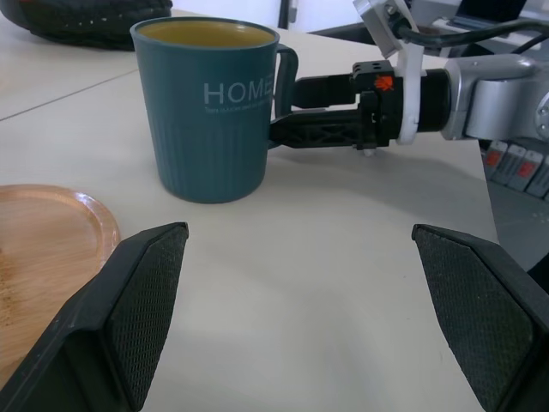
- So how far away from us is the spot at pixel (x=497, y=122) in this picture (centimetres)?
- About 23.0 cm
- Could you estimate how far the spot at pixel (x=469, y=219) is from the camera (centimetres)?
- About 24.2 cm
- What is the depth value of the spot at pixel (x=127, y=14) (centimetres)?
- About 42.3 cm
- What depth would a depth sensor at the camera report for the spot at pixel (x=279, y=125) (centimetres)?
- About 23.7 cm
- How far is the spot at pixel (x=49, y=325) from where the picture was taken (centimetres)?
- About 5.9 cm
- camera to the spot at pixel (x=470, y=264) distance pls
I need it in centimetres.
- About 7.6 cm
